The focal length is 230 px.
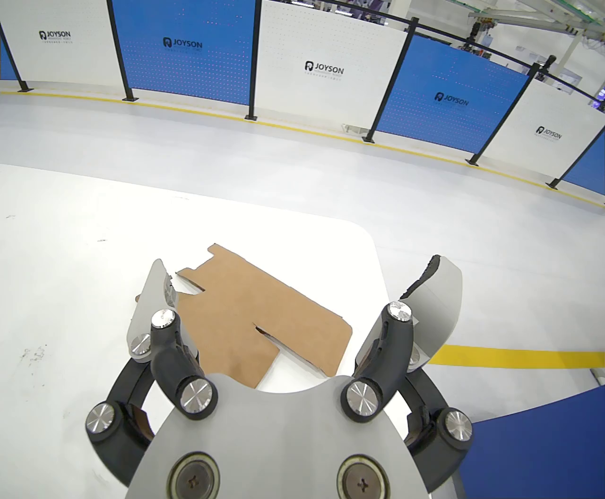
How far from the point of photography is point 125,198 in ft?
1.313

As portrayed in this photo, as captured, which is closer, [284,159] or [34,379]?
[34,379]

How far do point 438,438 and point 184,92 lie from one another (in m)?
2.960

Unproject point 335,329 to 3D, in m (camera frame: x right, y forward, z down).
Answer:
(0.061, 0.277, 0.103)

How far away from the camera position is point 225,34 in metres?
1.937

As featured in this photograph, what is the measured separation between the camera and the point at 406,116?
2403mm

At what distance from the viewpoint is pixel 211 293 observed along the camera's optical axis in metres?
0.293

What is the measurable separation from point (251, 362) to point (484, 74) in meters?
3.337

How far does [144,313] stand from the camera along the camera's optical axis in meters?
0.092

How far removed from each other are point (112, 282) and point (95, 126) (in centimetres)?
236.9

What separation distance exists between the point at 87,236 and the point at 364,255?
42.4cm

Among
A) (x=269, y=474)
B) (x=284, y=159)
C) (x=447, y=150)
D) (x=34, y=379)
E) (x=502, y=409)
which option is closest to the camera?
(x=269, y=474)

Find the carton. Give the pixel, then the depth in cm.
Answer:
[255, 307], 28.6 cm

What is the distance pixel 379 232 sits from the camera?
151.4 cm

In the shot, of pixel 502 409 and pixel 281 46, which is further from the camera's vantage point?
pixel 281 46

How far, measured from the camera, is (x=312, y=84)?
88.03 inches

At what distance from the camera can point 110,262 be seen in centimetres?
30.9

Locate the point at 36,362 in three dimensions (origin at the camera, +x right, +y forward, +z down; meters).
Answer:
(-0.249, 0.217, 0.118)
